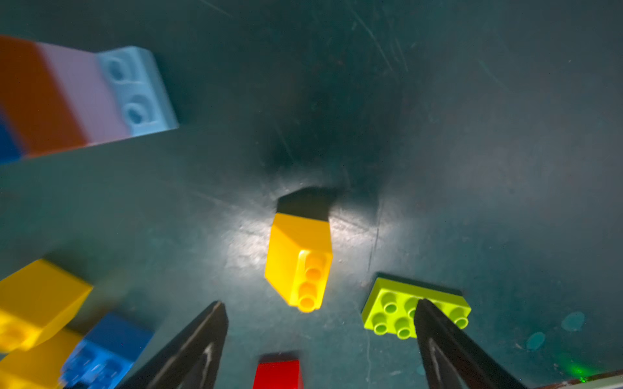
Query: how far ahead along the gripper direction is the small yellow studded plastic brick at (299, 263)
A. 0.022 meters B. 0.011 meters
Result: B.
